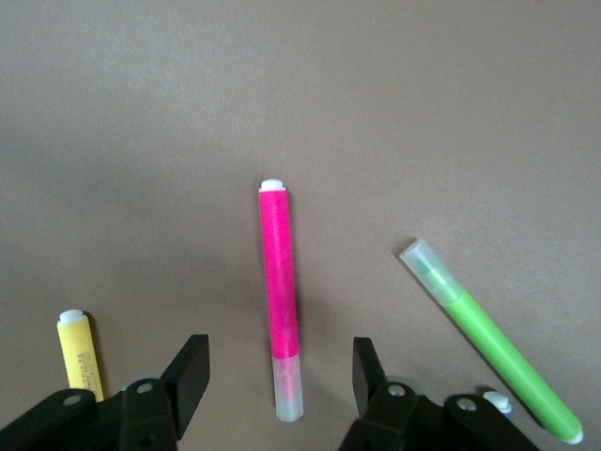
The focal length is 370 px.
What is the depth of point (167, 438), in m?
0.084
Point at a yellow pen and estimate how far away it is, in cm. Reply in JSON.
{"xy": [80, 352], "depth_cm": 21.0}
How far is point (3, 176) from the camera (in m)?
0.221
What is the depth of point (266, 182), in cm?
19.7
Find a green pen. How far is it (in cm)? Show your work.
Position in the image: (493, 352)
Edges: (481, 355), (504, 335)
Size in the image = sqrt((504 - 481)^2 + (355 - 335)^2) = 30 px
Real size: about 1.6 cm
Distance = focal length * real size / size in the image = 370 * 1.6 / 30 = 19.7 cm
